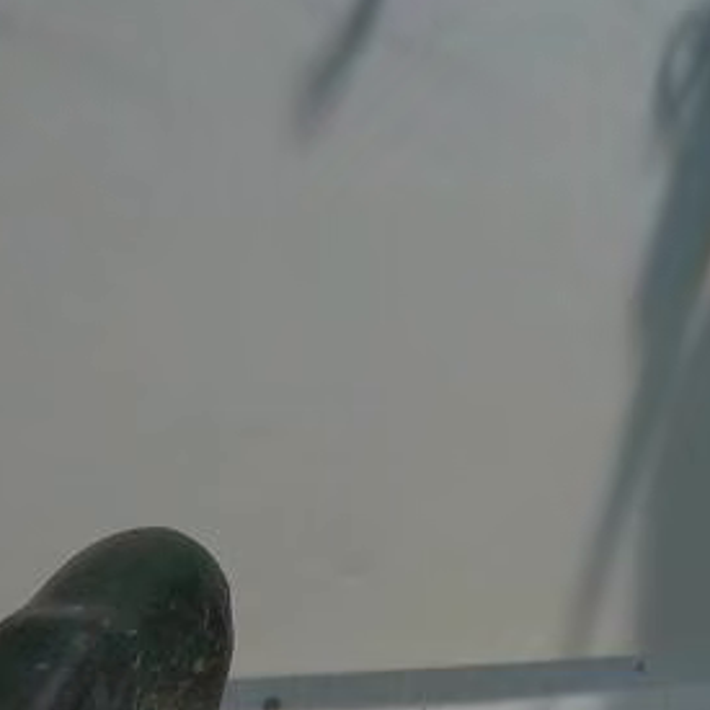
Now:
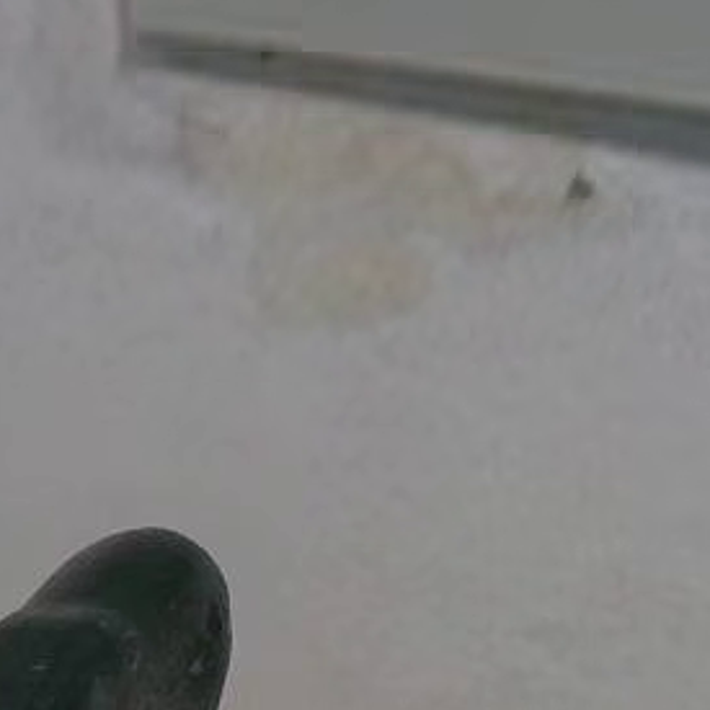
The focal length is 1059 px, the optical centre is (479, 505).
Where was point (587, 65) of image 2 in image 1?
hidden
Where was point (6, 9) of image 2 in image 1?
out of view
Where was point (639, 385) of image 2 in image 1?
out of view
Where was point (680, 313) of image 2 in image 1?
out of view
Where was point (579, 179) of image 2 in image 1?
out of view
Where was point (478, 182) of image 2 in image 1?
out of view
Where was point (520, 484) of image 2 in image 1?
out of view
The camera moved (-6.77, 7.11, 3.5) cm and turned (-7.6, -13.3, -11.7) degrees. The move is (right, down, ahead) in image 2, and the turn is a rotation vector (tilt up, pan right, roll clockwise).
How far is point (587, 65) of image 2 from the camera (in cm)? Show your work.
Match in image 1: hidden, so can't triangulate
Estimated depth ≈ 20.8 cm
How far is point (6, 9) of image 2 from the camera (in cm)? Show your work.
Match in image 1: out of view, so can't triangulate
Estimated depth ≈ 21.5 cm
